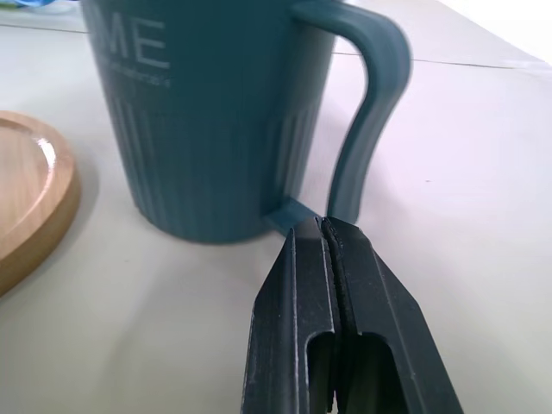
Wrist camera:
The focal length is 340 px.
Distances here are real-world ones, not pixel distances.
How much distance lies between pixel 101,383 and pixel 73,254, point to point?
Approx. 2.0 in
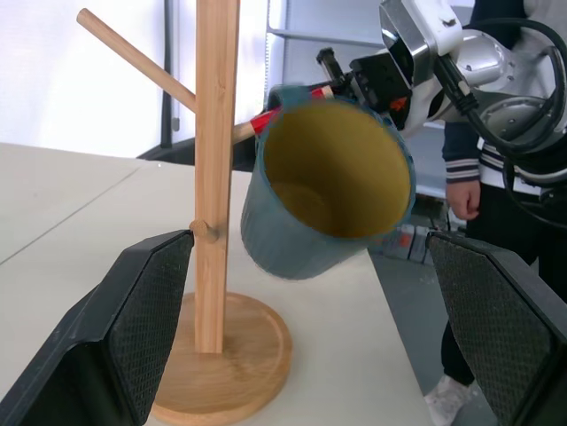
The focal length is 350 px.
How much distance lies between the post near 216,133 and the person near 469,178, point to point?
Approx. 30.5 in
